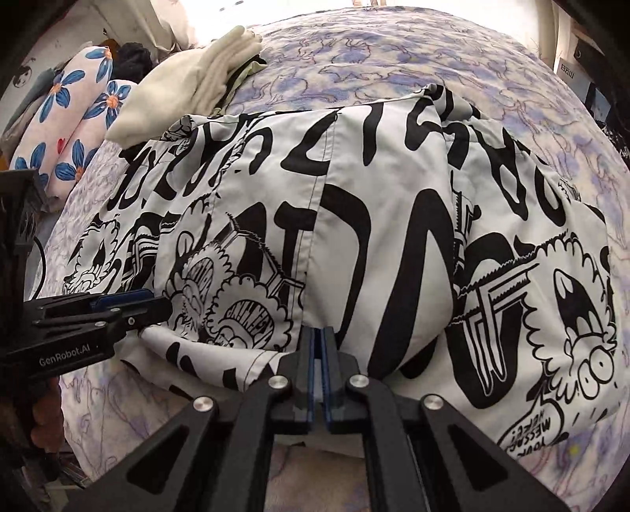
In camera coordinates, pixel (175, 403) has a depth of 14.7 centimetres.
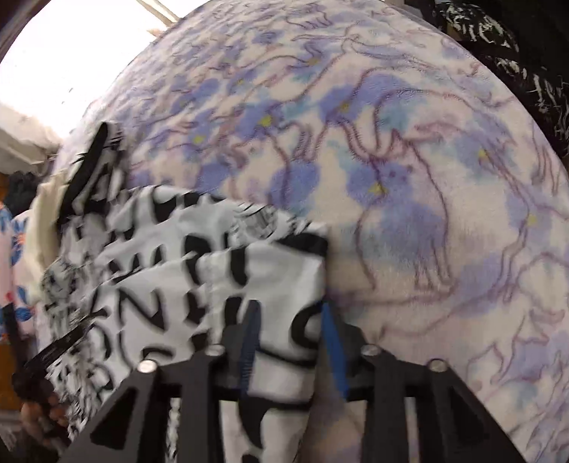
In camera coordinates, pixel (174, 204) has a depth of 18.3 centimetres.
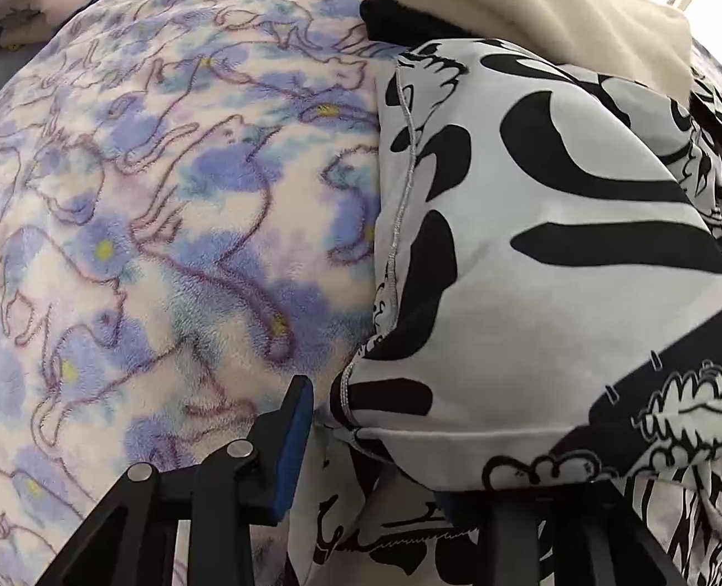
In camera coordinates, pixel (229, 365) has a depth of 14.9 centimetres.
